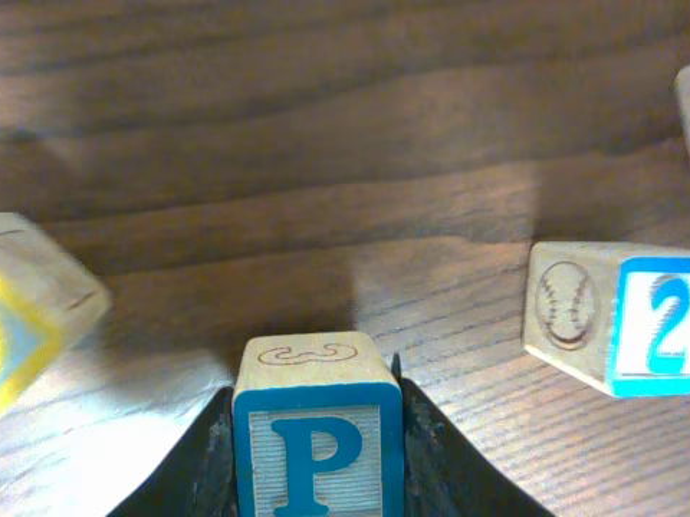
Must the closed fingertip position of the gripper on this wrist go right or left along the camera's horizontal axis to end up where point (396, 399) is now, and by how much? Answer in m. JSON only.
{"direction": "right", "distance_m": 0.017}

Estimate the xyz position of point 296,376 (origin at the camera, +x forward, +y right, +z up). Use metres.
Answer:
(0.084, -0.009, -0.021)

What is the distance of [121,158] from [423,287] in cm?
7.8

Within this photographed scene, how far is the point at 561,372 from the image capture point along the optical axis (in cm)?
13.4

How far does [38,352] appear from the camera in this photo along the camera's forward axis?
7.3cm

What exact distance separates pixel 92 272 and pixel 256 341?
4.0 centimetres

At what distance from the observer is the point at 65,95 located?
9.5 cm

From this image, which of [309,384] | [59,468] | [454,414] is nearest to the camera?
[309,384]

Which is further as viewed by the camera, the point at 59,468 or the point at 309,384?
the point at 59,468

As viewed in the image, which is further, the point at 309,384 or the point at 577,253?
the point at 577,253

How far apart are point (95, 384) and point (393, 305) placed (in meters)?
0.074

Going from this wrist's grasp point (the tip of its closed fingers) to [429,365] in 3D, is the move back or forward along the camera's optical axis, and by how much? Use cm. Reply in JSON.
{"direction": "forward", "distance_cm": 2.9}

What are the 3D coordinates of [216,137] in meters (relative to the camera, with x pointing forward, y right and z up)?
(0.104, -0.029, 0.028)

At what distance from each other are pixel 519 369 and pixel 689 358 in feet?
0.124

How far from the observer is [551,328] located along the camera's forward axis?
118 millimetres

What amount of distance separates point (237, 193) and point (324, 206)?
2.1cm

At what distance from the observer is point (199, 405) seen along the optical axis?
11.1cm

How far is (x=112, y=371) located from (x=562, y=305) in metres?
0.107

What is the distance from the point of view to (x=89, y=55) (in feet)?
0.314

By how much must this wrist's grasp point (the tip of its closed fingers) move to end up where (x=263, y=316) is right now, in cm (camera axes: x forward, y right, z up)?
(1.7, -1.2, 2.0)

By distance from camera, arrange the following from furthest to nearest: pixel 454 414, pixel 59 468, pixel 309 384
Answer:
1. pixel 454 414
2. pixel 59 468
3. pixel 309 384

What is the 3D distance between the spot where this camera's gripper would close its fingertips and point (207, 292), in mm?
38

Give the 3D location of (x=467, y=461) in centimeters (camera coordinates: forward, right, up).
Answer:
(6.6, 1.7, -2.8)

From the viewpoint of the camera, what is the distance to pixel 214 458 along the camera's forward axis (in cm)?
7.1

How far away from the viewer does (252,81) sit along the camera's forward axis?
0.342 ft

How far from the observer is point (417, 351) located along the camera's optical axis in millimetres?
123
